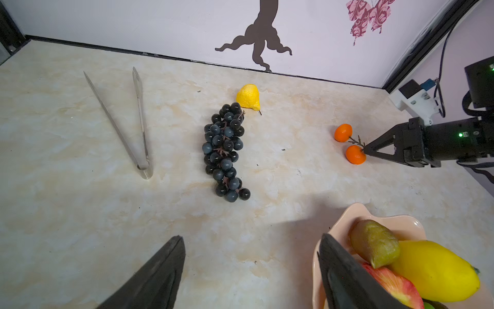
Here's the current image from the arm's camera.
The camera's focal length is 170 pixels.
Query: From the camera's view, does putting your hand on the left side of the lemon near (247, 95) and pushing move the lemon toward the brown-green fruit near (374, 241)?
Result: yes
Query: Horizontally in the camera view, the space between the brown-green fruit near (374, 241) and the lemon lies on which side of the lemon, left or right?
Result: right
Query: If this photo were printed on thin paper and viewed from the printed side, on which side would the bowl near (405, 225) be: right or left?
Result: right
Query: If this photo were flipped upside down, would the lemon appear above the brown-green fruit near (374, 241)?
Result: no
